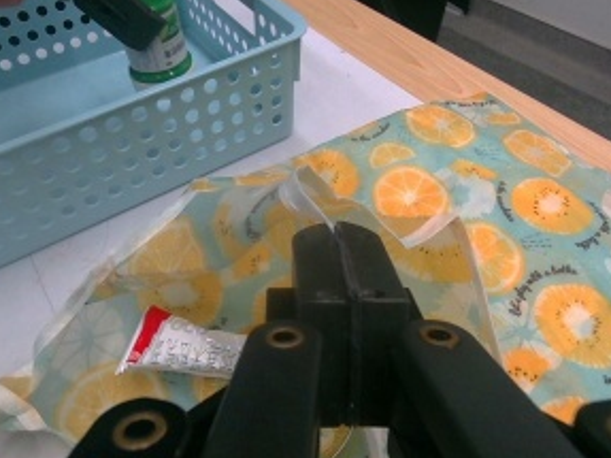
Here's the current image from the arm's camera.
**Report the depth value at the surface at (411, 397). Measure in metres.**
Depth: 0.068 metres.

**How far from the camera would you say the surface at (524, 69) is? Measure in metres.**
Approximately 1.527 metres.

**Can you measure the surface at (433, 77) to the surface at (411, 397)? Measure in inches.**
15.7 inches or so.

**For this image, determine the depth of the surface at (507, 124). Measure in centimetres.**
About 35.0 centimetres.

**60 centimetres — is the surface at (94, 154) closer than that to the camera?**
Yes

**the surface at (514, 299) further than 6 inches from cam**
Yes

